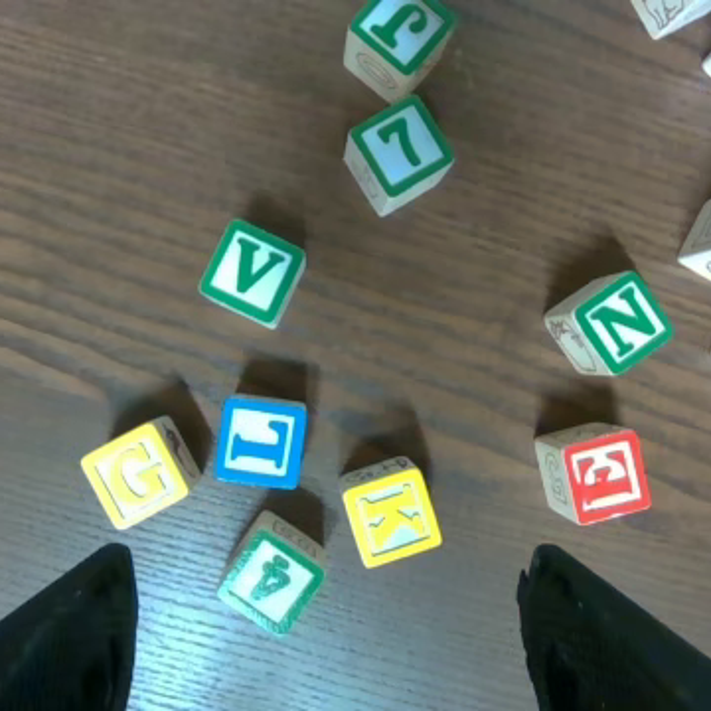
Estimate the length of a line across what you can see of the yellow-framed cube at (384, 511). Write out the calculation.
Real span ≈ 3.0 cm
Edge pixels: (350, 523), (429, 498)
Span in the image = √((429 - 350)² + (523 - 498)²) = 83 px
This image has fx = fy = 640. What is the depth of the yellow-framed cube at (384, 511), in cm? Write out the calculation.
Depth = focal length · real span / span in the image = 640 · 3.0 / 83 = 23.1 cm
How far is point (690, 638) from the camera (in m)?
0.268
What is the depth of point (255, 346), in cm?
26.3
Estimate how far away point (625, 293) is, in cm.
23.8
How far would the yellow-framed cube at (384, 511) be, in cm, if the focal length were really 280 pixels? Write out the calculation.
Depth = focal length · real span / span in the image = 280 · 3.0 / 83 = 10.1 cm
